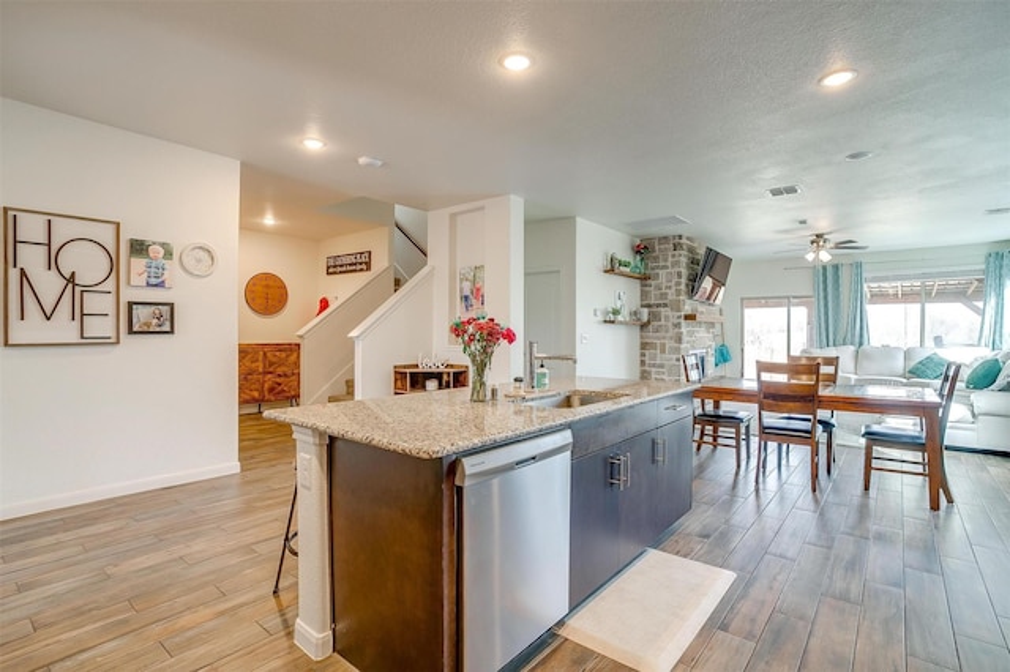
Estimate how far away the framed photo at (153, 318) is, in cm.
354.1
